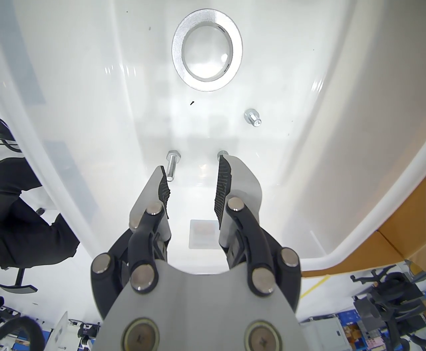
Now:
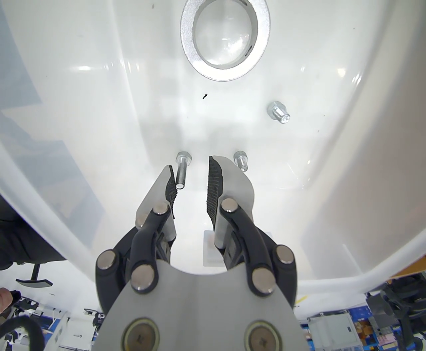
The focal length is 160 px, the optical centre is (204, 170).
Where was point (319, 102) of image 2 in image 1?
[287, 110]
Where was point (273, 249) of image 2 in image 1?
on the gripper
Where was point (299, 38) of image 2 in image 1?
[268, 58]
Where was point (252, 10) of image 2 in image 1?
[228, 36]
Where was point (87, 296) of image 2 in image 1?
[72, 305]
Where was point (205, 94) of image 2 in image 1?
[192, 101]
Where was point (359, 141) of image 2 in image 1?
[324, 143]
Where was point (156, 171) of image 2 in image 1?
[148, 170]
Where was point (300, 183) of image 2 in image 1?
[276, 180]
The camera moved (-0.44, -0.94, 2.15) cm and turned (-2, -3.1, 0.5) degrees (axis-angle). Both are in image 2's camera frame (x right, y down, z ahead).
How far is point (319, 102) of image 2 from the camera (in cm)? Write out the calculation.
Match in image 1: (287, 110)
Lens distortion: too large to triangulate
Depth by eye ≈ 11.9 cm
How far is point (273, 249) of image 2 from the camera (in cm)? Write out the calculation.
Match in image 1: it moves with the camera, so can't triangulate
Depth by eye ≈ 7.2 cm
